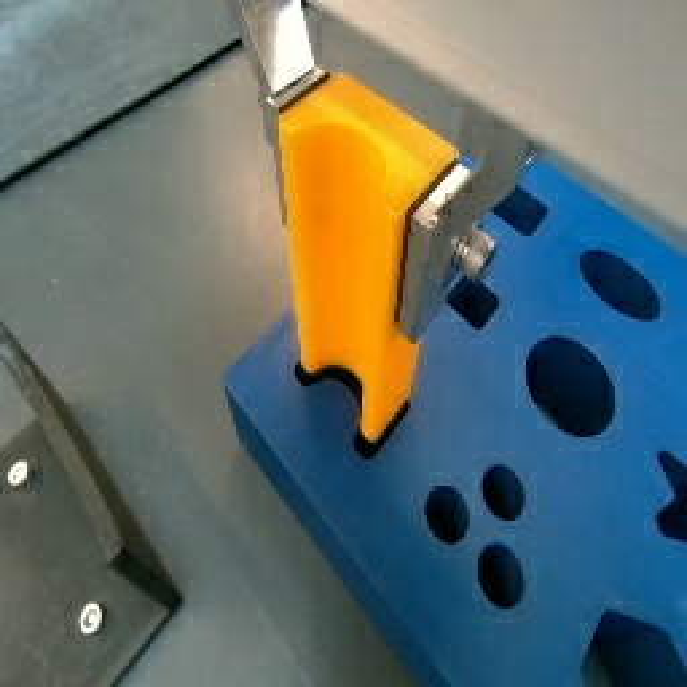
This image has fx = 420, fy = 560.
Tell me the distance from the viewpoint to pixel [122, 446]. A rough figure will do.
It's roughly 24 centimeters from the lens.
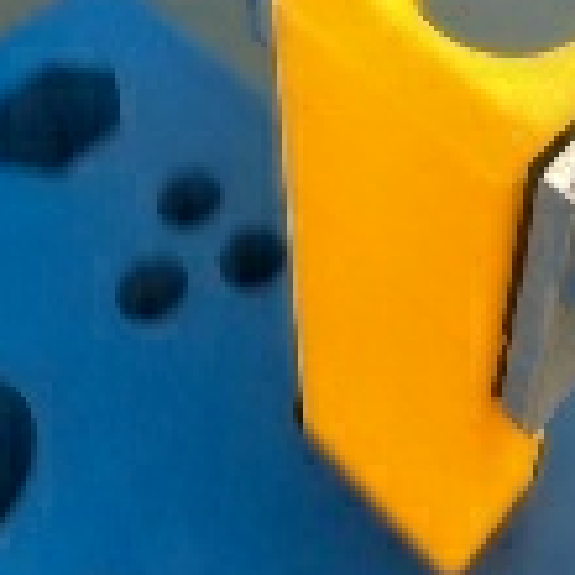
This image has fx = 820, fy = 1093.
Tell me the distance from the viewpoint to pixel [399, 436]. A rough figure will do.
It's roughly 15 centimeters from the lens.
